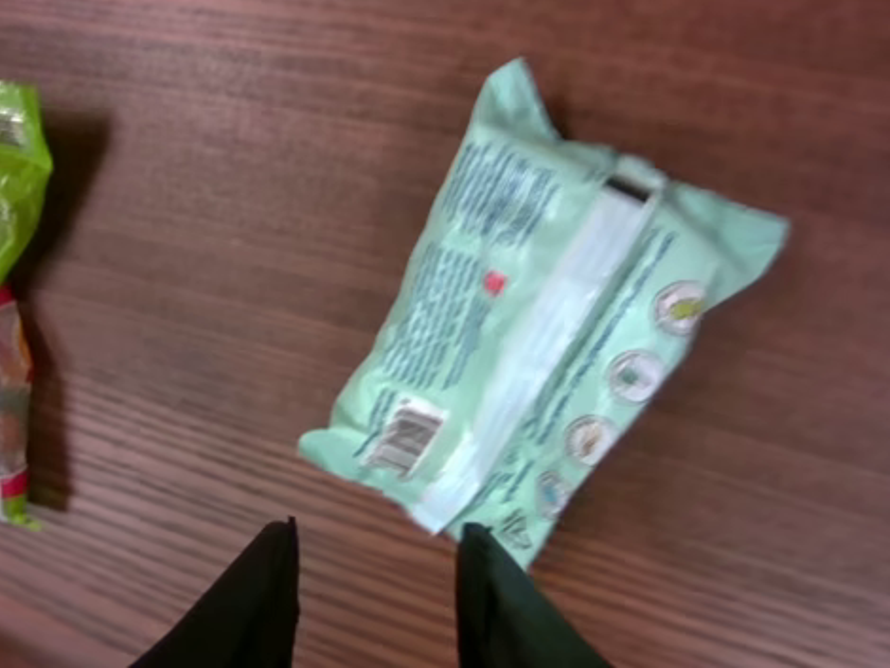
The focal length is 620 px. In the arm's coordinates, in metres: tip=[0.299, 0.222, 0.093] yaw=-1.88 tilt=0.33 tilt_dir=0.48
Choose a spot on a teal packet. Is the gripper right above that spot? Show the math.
Teal packet: at (578, 258)
Going straight down, the gripper lands at: (442, 407)
Error right in the picture: about 0.031 m
Error up in the picture: about 0.040 m
Picture right, in the arm's axes = (cos(yaw), sin(yaw)) = (cos(-1.88), sin(-1.88)) = (-0.304, -0.953)
Picture up, in the arm's axes = (-sin(yaw), cos(yaw)) = (0.953, -0.304)
Move = error right * picture right + error up * picture up = 0.031 * (-0.304, -0.953) + 0.040 * (0.953, -0.304) = (0.029, -0.042) m
Target = tip + move = (0.299, 0.222) + (0.029, -0.042) = (0.328, 0.180) m
Length of the move = sqrt(0.029^2 + (-0.042)^2) = 0.051 m
Lined up (within 0.02 m)? 0.051 >= 0.02, so no
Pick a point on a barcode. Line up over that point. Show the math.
Barcode: at (413, 424)
Going straight down, the gripper lands at: (442, 407)
Error right in the picture: about -0.008 m
Error up in the picture: about -0.007 m
Picture right, in the arm's axes = (cos(yaw), sin(yaw)) = (cos(-1.88), sin(-1.88)) = (-0.304, -0.953)
Picture up, in the arm's axes = (-sin(yaw), cos(yaw)) = (0.953, -0.304)
Move = error right * picture right + error up * picture up = -0.008 * (-0.304, -0.953) + (-0.007) * (0.953, -0.304) = (-0.004, 0.010) m
Target = tip + move = (0.299, 0.222) + (-0.004, 0.010) = (0.295, 0.232) m
Length of the move = sqrt((-0.004)^2 + 0.010^2) = 0.011 m
Lined up before moving (within 0.02 m)? 0.011 < 0.02, so yes
